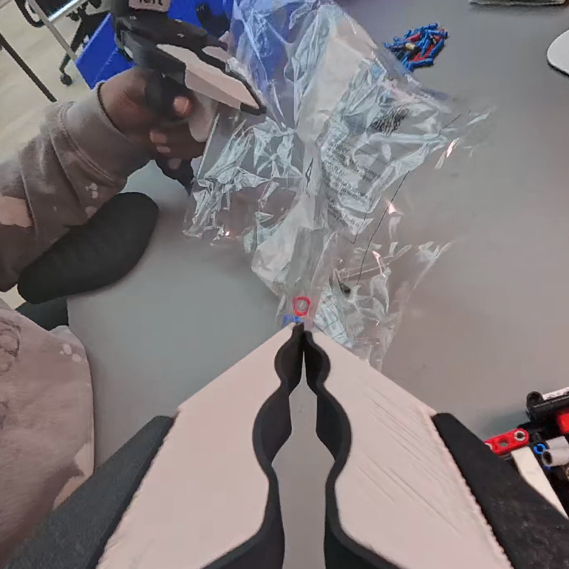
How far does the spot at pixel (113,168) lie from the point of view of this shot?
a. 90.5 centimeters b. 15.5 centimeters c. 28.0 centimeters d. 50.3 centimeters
d. 50.3 centimeters
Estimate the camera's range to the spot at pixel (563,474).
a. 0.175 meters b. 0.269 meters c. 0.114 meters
a. 0.175 meters
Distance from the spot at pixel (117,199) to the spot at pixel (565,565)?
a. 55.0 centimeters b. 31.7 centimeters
a. 55.0 centimeters
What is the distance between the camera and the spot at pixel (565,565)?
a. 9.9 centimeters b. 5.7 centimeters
b. 5.7 centimeters
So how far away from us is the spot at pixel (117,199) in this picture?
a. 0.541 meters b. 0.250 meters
a. 0.541 meters
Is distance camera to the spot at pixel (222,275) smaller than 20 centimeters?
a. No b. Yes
a. No
